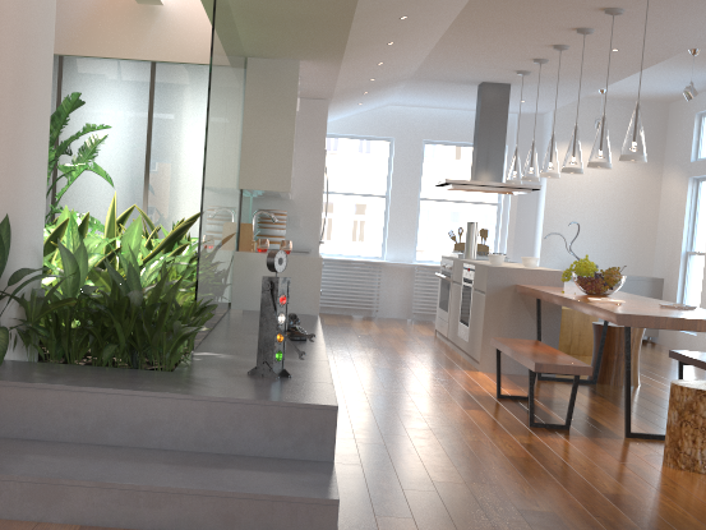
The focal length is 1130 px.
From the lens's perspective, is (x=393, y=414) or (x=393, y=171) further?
(x=393, y=171)

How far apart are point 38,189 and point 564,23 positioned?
169 inches

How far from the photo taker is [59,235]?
19.0 feet

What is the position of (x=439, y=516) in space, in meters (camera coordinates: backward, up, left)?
(-4.22, -0.94, -0.32)

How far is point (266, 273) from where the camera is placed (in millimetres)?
8599

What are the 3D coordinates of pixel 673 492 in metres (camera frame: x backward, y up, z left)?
(-5.01, -0.99, -1.39)

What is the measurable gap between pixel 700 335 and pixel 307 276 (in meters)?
4.94

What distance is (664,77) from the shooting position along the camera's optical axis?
1132 centimetres

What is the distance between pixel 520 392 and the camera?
789 centimetres

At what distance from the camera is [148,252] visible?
21.3 feet

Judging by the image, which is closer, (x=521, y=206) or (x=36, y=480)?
(x=36, y=480)

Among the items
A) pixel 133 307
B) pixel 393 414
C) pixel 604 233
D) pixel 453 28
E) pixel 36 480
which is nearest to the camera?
pixel 36 480

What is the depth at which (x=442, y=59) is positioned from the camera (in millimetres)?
9811

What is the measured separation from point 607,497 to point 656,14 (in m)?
3.77

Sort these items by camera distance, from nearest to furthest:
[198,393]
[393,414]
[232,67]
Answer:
[198,393], [393,414], [232,67]

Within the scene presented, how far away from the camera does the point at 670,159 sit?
13079mm

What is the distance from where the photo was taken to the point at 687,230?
12442mm

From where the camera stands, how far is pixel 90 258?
5.27 meters

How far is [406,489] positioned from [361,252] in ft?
30.4

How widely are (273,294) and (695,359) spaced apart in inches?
135

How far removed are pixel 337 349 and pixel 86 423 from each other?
5.58m

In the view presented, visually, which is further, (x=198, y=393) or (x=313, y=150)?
(x=313, y=150)

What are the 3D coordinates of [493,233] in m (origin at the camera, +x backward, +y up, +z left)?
(-13.90, 0.38, -1.69)
